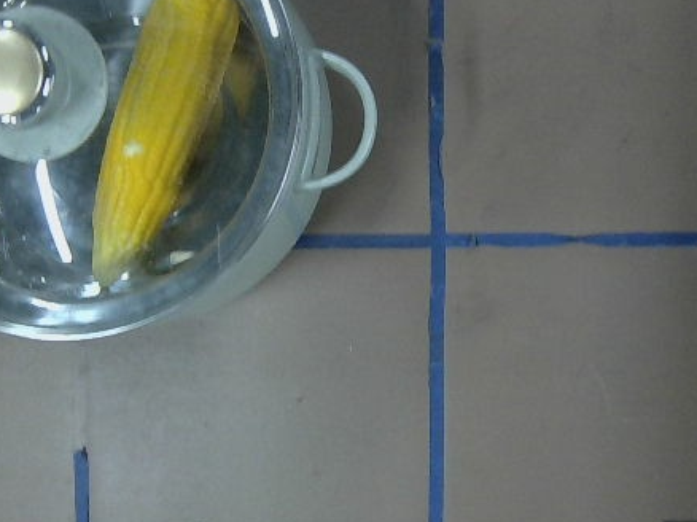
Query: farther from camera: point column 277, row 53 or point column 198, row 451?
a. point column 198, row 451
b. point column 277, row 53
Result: a
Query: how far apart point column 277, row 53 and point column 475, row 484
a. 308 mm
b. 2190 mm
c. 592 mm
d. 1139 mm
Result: a
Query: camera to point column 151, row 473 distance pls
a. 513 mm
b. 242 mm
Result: a
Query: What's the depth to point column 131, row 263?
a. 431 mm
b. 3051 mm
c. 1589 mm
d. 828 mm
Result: a
